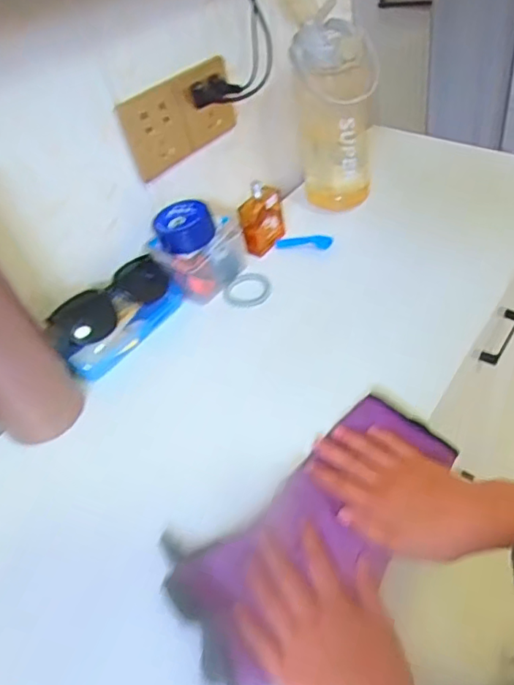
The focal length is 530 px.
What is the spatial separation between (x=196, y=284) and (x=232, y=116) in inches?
9.22

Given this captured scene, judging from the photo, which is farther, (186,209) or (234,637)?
(186,209)

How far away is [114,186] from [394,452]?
0.429 m

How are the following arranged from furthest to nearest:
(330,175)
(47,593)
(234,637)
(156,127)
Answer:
(330,175), (156,127), (47,593), (234,637)

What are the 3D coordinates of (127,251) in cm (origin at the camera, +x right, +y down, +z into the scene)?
(-15.2, -11.3, 67.0)

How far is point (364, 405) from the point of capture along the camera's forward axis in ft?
1.681

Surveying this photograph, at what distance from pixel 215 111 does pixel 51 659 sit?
62.1cm

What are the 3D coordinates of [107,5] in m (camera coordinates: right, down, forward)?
(-0.147, -0.342, 0.551)

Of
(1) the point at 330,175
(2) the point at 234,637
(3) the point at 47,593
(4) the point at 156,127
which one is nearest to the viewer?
(2) the point at 234,637

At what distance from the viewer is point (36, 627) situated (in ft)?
1.766

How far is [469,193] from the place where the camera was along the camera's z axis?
2.841ft

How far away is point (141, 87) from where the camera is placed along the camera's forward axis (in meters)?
0.616

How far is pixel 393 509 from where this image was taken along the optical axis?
414mm

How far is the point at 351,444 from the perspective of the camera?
1.607 feet

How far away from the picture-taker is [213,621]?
0.408 metres

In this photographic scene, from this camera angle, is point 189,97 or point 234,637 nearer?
point 234,637

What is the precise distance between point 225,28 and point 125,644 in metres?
0.708

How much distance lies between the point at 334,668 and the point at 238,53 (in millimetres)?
686

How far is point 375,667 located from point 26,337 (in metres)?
0.408

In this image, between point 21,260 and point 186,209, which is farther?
point 186,209

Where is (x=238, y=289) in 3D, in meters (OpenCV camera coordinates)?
(-0.019, -0.070, 0.694)

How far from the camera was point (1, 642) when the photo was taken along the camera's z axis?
0.521 meters

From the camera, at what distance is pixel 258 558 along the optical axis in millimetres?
430
